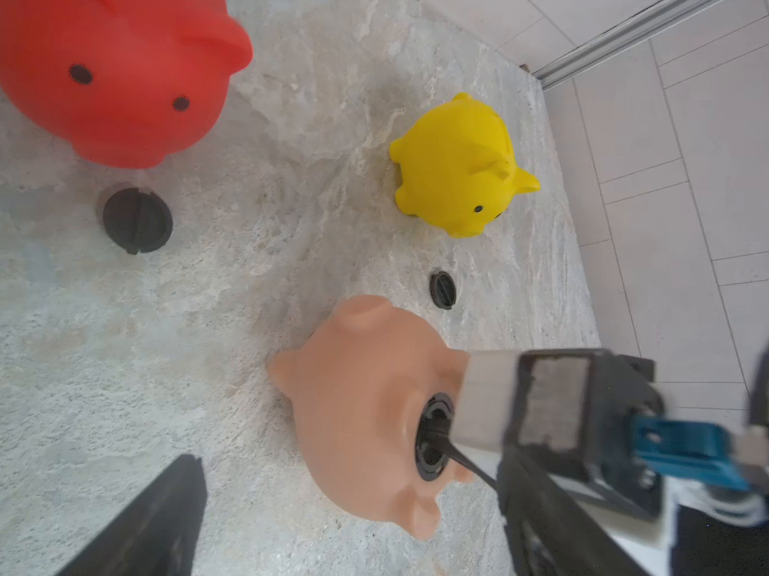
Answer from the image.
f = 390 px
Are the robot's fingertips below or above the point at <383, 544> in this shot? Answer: In the shot, the robot's fingertips are above the point at <383, 544>.
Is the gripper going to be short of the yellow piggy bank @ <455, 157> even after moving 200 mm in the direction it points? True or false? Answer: true
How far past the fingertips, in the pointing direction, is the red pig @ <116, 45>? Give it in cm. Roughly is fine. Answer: 11 cm in the pointing direction.
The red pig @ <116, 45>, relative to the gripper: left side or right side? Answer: The answer is left.
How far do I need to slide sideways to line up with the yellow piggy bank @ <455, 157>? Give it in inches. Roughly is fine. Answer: That's 3 in right.
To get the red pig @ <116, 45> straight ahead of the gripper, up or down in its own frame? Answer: The gripper should go up.
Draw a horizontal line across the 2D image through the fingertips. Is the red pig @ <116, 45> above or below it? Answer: The red pig @ <116, 45> appears above the fingertips in the 2D image.
